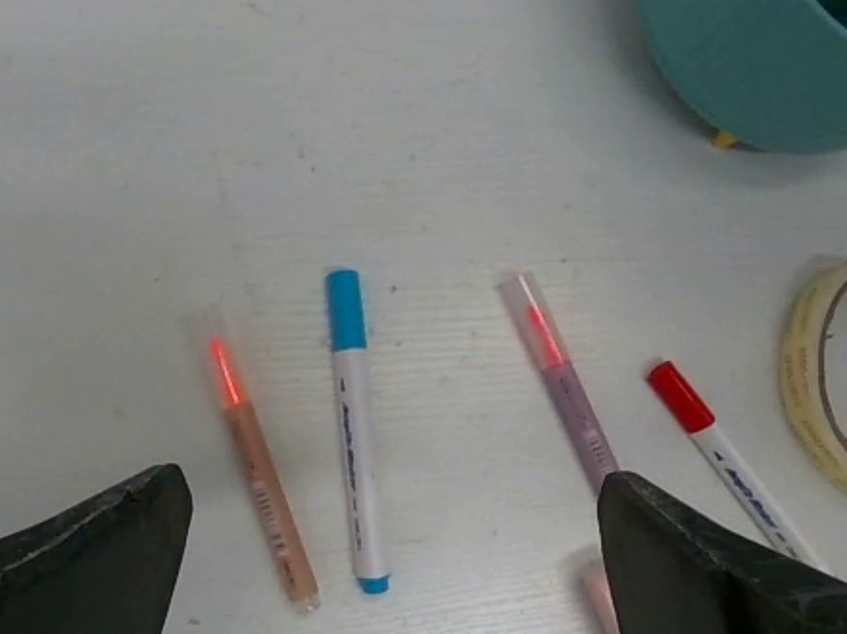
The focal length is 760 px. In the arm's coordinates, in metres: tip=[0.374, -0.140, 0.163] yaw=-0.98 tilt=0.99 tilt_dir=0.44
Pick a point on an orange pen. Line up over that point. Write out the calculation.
Orange pen: at (271, 508)
Where the gripper would land: (324, 477)
Gap right in the image ≈ -0.019 m
Gap up in the image ≈ -0.011 m
Image right, in the arm's axes = (cos(yaw), sin(yaw)) = (cos(-0.98), sin(-0.98)) = (0.557, -0.830)
Image up, in the arm's axes = (-sin(yaw), cos(yaw)) = (0.830, 0.557)
Move = gap right * image right + gap up * image up = -0.019 * (0.557, -0.830) + (-0.011) * (0.830, 0.557) = (-0.020, 0.010) m
Goal = tip + move = (0.374, -0.140) + (-0.020, 0.010) = (0.354, -0.130) m
Distance to move = sqrt((-0.020)^2 + 0.010^2) = 0.022 m
Lined up before moving (within 0.02 m)? 0.022 >= 0.02, so no
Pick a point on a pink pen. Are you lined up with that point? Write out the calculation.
Pink pen: at (519, 292)
Where the gripper would land: (324, 477)
Gap right in the image ≈ 0.076 m
Gap up in the image ≈ 0.073 m
Image right, in the arm's axes = (cos(yaw), sin(yaw)) = (cos(-0.98), sin(-0.98)) = (0.557, -0.830)
Image up, in the arm's axes = (-sin(yaw), cos(yaw)) = (0.830, 0.557)
Move = gap right * image right + gap up * image up = 0.076 * (0.557, -0.830) + 0.073 * (0.830, 0.557) = (0.103, -0.022) m
Goal = tip + move = (0.374, -0.140) + (0.103, -0.022) = (0.477, -0.162) m
Distance to move = sqrt(0.103^2 + (-0.022)^2) = 0.105 m
Lined up (within 0.02 m)? 0.105 >= 0.02, so no
